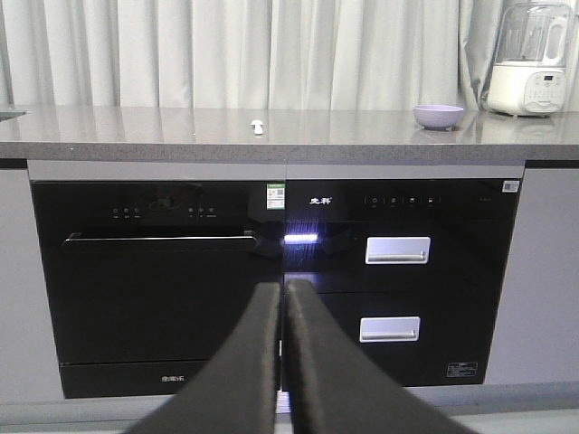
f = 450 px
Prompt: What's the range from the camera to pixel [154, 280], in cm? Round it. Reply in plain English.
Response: Pixel [154, 280] appears at a camera distance of 112 cm.

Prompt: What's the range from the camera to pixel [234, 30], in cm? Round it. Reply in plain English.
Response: Pixel [234, 30] appears at a camera distance of 154 cm.

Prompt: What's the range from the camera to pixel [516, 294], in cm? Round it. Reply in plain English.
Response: Pixel [516, 294] appears at a camera distance of 121 cm.

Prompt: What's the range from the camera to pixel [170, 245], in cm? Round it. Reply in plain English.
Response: Pixel [170, 245] appears at a camera distance of 108 cm.

